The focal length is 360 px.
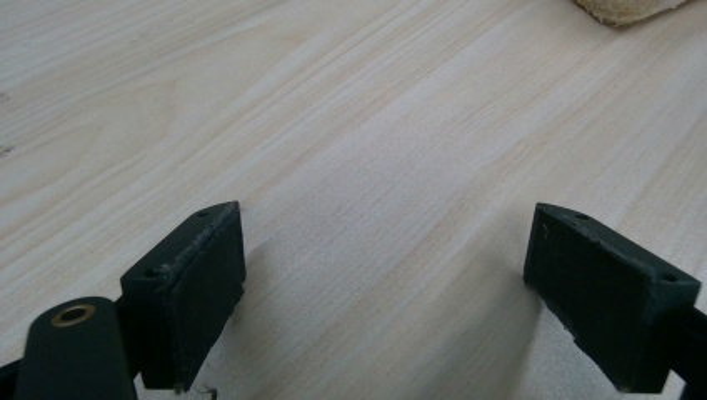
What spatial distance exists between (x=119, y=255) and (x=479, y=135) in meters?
0.12

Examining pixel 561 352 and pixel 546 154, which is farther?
pixel 546 154

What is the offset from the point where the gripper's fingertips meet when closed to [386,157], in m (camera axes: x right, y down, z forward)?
(0.002, -0.022, 0.011)

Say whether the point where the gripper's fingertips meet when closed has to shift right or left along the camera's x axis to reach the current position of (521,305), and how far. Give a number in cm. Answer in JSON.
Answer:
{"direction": "right", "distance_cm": 3.8}

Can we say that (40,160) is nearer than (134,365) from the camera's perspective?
No

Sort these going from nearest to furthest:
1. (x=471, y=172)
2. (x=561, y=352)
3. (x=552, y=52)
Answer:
(x=561, y=352) → (x=471, y=172) → (x=552, y=52)

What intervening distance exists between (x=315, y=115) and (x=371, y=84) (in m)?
0.03

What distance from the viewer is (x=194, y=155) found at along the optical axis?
125mm

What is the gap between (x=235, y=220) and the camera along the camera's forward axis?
8.7 centimetres

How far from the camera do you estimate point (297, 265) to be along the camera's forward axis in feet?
0.35

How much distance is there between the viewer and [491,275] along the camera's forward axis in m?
0.11

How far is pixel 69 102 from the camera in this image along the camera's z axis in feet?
0.45

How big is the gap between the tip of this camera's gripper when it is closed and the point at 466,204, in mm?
27

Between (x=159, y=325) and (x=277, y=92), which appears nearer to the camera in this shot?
(x=159, y=325)

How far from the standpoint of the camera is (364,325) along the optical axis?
0.10m

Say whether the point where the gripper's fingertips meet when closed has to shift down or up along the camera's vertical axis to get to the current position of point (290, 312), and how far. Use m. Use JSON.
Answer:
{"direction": "down", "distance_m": 0.024}

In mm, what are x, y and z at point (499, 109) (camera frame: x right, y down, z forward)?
(54, -34, 135)

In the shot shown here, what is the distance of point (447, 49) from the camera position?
5.87 inches

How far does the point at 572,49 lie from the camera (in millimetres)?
149

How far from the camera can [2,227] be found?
0.11 m

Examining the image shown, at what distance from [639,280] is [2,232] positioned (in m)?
0.17

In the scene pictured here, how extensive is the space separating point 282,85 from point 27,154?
9.2cm

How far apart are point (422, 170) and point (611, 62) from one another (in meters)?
0.10

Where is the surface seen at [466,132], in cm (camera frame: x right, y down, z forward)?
(4.0, -2.4, 13.0)

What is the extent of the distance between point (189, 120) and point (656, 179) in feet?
0.54

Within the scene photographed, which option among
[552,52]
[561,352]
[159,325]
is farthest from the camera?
[552,52]

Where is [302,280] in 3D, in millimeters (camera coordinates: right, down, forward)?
(-15, 23, 106)
